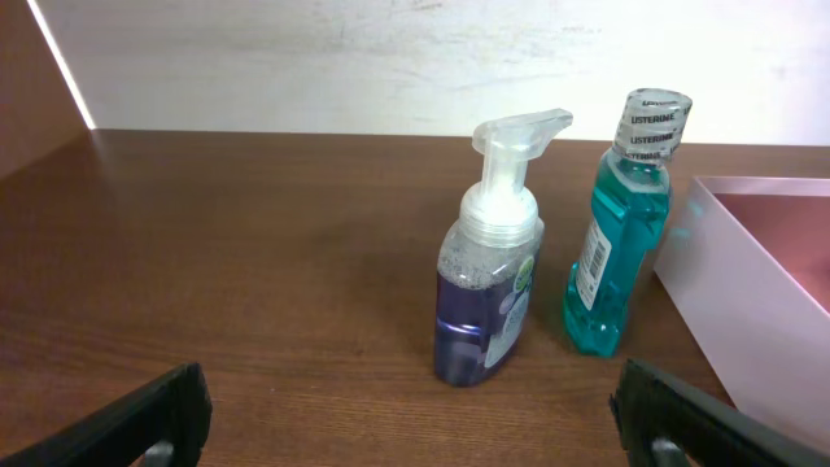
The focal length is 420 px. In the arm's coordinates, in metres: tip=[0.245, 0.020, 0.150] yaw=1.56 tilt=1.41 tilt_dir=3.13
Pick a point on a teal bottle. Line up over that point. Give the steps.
Teal bottle: at (632, 188)
Going straight down, the gripper lands: below the picture
Gap right in the picture ≈ 0.118 m
Gap up in the picture ≈ 0.147 m
Picture right, in the arm's axes = (cos(yaw), sin(yaw)) = (cos(1.56), sin(1.56)) = (0.011, 1.000)
Picture up, in the arm's axes = (-sin(yaw), cos(yaw)) = (-1.000, 0.011)
Move = gap right × picture right + gap up × picture up = 0.118 × (0.011, 1.000) + 0.147 × (-1.000, 0.011) = (-0.146, 0.120) m
Goal = tip + move = (0.245, 0.020) + (-0.146, 0.120) = (0.099, 0.140) m
Length of the move = √((-0.146)² + 0.120²) = 0.189 m
Lined up before moving (within 0.02 m)? 0.189 ≥ 0.02, so no
